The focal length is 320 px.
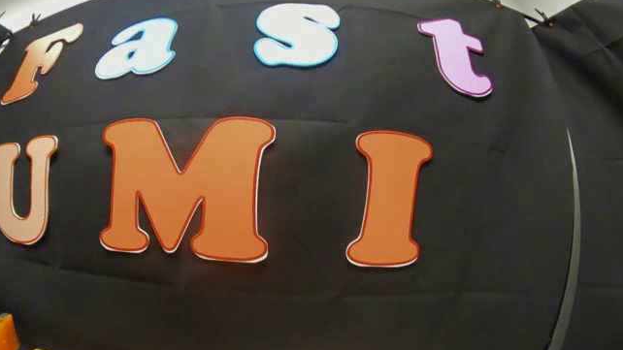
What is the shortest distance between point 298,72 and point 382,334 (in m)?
0.64

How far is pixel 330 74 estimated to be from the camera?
0.60 metres

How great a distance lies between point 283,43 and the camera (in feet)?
1.99

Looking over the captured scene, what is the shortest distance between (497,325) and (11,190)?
1.29 m

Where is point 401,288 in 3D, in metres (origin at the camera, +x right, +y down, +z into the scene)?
(0.189, 0.251, 0.574)

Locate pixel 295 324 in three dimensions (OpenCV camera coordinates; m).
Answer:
(-0.026, 0.337, 0.556)

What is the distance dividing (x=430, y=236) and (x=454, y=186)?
127 mm

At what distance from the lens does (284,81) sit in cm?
58.8

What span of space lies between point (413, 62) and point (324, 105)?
0.24m

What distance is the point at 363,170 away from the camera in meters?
0.58

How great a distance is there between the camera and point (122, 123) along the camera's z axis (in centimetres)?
55.7

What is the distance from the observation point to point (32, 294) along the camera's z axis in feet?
1.65

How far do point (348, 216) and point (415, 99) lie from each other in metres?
0.31

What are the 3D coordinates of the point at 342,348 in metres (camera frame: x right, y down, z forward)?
(0.077, 0.410, 0.563)

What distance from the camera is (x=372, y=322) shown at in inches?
22.37

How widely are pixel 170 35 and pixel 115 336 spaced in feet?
2.69

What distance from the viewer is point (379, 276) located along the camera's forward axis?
1.871 feet

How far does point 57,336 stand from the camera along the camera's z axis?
50.6cm
